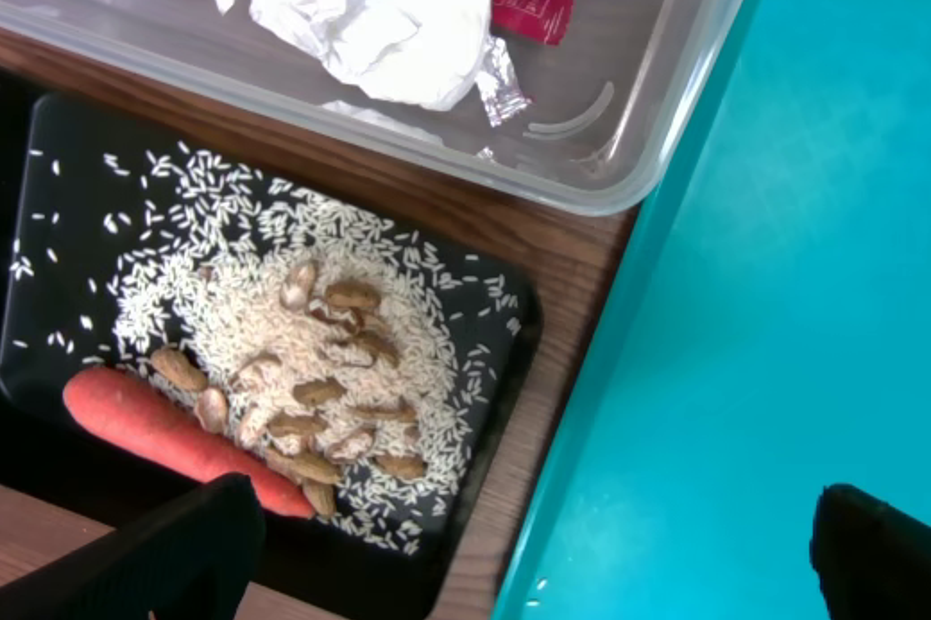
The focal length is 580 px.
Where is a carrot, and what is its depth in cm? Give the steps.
Position in the image: (117, 407)
Endpoints: (69, 383), (309, 503)
Apparent size = sqrt((309 - 69)**2 + (503 - 383)**2) = 268 px
Real size ~ 12.9 cm
Depth = focal length * real size / apparent size = 580 * 12.9 / 268 = 27.9 cm
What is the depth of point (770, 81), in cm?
23.9
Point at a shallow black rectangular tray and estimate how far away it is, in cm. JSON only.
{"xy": [367, 583], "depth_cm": 29.4}
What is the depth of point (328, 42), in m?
0.209
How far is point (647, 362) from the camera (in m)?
0.271
